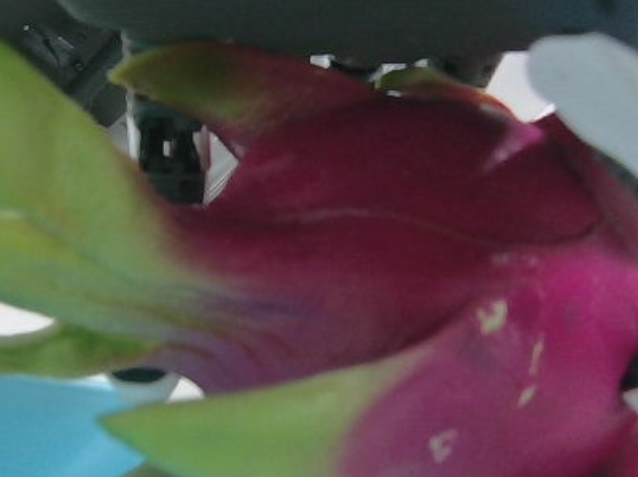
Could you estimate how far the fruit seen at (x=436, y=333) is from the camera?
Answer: approx. 4.8 inches
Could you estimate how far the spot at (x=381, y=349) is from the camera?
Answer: approx. 4.9 inches
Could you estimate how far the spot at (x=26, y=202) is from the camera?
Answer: approx. 4.3 inches
